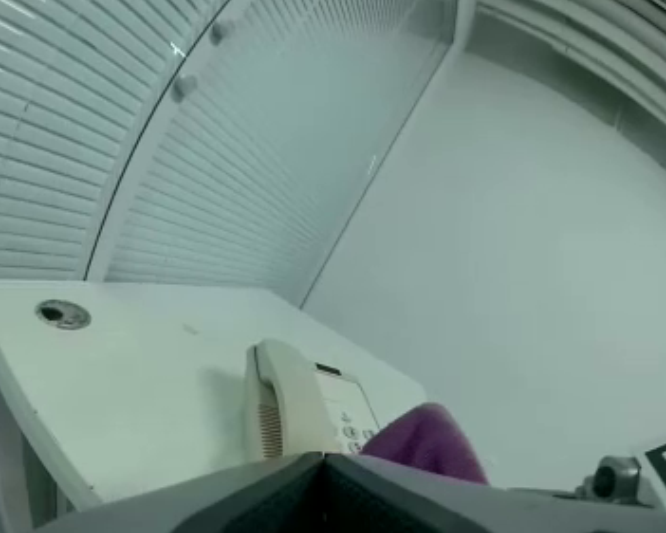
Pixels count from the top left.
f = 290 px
Question: How much farther than point (185,114) is point (543,287) from the camera (centimeters)? A rough figure will do. Digits only.
Answer: 82

Question: Which is farther away in this picture, point (304,283) or point (251,90)?
Answer: point (304,283)

Question: Point (92,329) vs point (260,192): is the first one nearer the camera?
Answer: Yes.

Question: How far back from the lens is point (463,118) (centimeters)? A rough figure will do. Digits only.
Answer: 142

Question: What's the distance between point (304,283) and point (260,192) (centimeters)? A rough figure will do. Digits only.
Answer: 67

